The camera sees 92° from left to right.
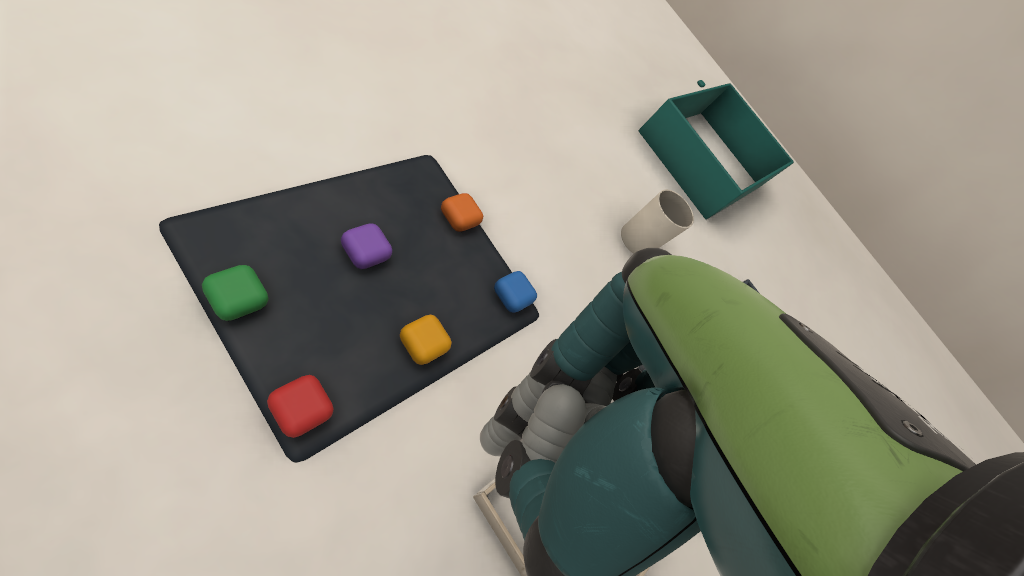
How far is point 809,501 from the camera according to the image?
67mm

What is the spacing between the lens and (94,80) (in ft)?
1.076

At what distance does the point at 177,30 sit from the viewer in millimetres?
375

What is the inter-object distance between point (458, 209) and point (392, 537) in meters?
0.238

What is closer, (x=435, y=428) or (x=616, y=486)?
(x=616, y=486)

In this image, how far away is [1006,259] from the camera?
2.520 ft

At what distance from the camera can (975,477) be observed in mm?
60

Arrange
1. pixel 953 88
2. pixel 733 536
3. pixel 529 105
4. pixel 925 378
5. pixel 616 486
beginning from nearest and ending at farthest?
pixel 733 536
pixel 616 486
pixel 529 105
pixel 925 378
pixel 953 88

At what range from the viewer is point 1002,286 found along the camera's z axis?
783mm

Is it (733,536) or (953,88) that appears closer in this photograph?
(733,536)

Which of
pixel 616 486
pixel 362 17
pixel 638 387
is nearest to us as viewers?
pixel 616 486

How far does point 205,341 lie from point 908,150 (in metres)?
1.004

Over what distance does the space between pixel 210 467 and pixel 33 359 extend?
10.2 cm

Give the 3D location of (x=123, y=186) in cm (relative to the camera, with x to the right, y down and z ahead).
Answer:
(-24.1, -6.3, 30.7)

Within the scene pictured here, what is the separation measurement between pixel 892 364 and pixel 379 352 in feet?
2.207

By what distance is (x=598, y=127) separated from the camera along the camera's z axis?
57.9 centimetres

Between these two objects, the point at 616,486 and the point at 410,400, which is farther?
the point at 410,400

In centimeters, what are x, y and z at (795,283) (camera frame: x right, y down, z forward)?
(36.0, -0.6, 62.8)

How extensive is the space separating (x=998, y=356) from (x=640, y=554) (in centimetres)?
106.5

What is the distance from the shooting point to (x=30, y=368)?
0.248 metres

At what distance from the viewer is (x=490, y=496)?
0.326 metres

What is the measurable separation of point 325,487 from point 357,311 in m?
0.112

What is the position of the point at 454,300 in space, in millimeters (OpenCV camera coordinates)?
(-44, 10, 376)
